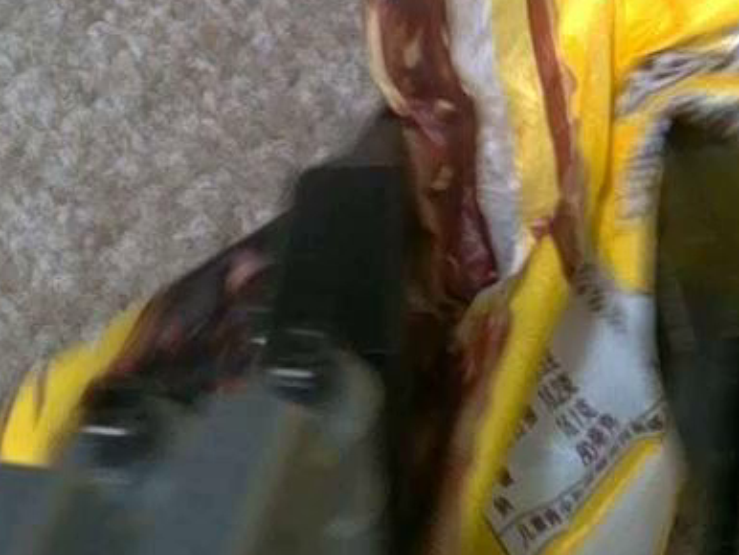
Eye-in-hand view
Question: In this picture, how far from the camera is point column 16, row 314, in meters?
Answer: 0.143 meters.

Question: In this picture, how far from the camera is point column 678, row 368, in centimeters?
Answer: 9.5 centimeters.

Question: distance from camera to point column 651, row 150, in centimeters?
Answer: 10.4 centimeters.

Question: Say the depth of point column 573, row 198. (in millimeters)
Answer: 102 millimeters.

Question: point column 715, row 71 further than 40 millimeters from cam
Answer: Yes.

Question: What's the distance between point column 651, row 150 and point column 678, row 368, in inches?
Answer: 0.8 inches.

